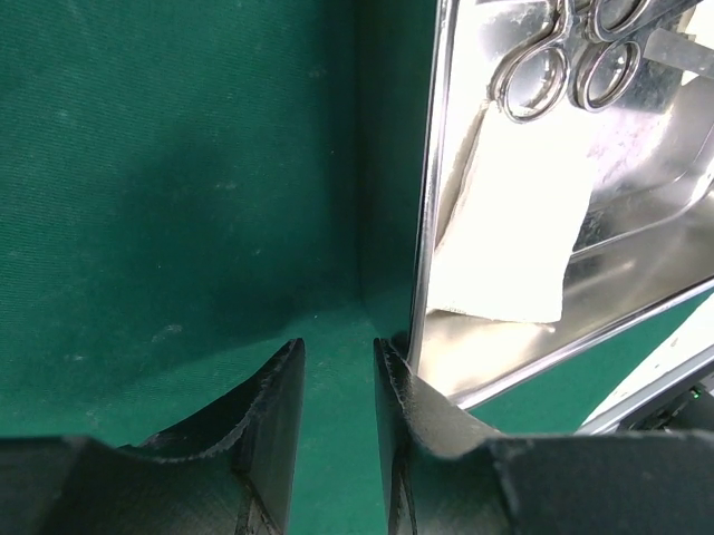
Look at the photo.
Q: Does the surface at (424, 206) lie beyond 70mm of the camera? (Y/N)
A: Y
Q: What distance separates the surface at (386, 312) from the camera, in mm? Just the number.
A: 144
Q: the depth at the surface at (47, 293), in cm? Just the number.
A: 10.9
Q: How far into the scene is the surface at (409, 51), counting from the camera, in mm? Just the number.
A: 92
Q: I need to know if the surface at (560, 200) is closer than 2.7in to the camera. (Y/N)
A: N
